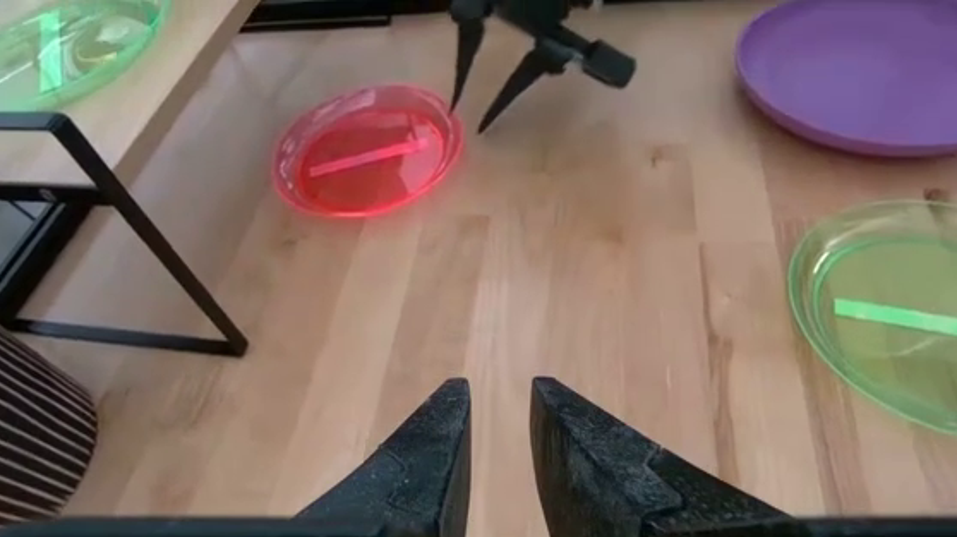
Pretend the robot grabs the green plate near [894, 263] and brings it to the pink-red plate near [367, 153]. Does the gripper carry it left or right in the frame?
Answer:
left
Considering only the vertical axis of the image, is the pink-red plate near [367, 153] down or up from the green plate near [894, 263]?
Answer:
up
